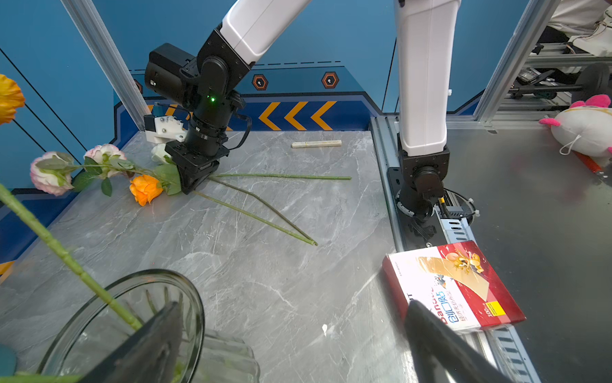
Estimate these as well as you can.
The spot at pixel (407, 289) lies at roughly 32.8 centimeters from the camera.
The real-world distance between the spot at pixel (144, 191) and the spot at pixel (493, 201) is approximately 71.6 centimeters.
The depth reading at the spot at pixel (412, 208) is 43.4 centimeters.
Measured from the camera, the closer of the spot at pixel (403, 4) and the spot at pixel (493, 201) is the spot at pixel (403, 4).
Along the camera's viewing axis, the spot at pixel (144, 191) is 47.2 centimeters out.
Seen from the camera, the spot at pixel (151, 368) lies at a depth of 7.5 centimeters.
